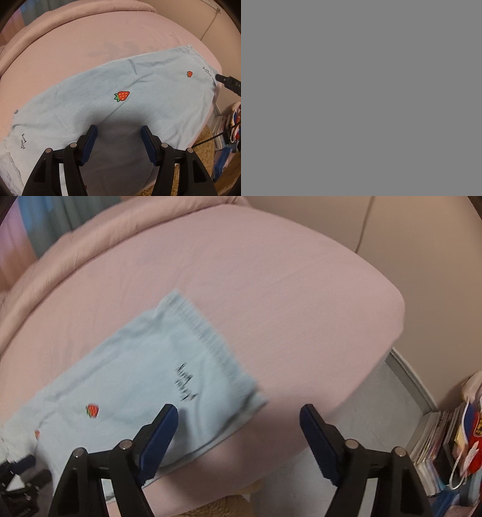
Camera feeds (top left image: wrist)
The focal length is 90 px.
1. Give the depth of the pants at (105, 105) relative to the camera.
11.4 cm.
2. Compute the depth of the spot at (102, 84) in camera coordinates.
12.3 cm.
3. Given the spot at (101, 26) and the spot at (52, 141), return the one farther from the camera.
The spot at (101, 26).
4. Say the depth of the spot at (83, 84).
12.1 cm.
5. Say how far the pants at (105, 105) is from the spot at (83, 84).
4.5 cm.
6. Which is nearer in depth, the spot at (158, 36) or the spot at (165, 68)?
The spot at (165, 68).
